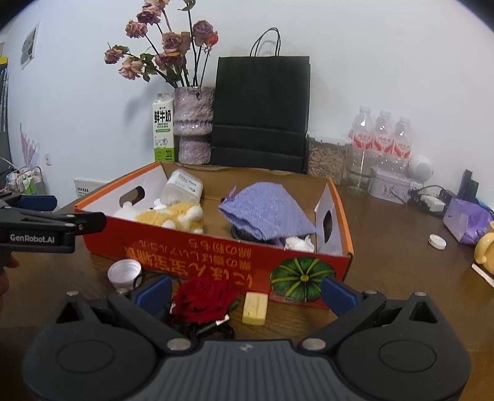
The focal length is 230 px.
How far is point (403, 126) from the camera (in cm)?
51.1
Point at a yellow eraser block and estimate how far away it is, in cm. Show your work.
Pixel: (255, 308)
Opposite edges: (243, 307), (267, 310)
Size in the image = √((267 - 243)² + (310 - 307)²) = 24 px
Actual size ≈ 2.3 cm
Depth = focal length × actual size / size in the image = 230 × 2.3 / 24 = 22.0 cm
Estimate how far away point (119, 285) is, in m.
0.221
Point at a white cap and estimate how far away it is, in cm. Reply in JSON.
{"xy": [124, 273], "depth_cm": 23.2}
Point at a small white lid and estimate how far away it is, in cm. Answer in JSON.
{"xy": [437, 241], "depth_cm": 32.9}
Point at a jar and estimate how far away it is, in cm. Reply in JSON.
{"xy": [327, 157], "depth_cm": 55.6}
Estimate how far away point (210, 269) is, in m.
0.226
